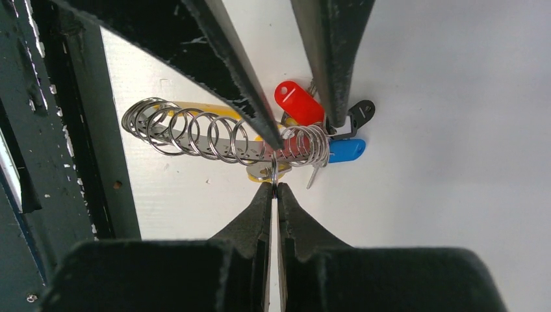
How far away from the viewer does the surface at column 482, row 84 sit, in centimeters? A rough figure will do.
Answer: 24
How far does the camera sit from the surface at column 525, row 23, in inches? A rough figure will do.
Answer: 9
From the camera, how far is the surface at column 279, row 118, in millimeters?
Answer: 237
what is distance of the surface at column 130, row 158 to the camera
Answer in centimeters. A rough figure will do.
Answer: 24
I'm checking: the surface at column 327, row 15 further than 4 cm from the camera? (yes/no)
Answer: Yes.
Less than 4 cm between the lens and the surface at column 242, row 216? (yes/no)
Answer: No.
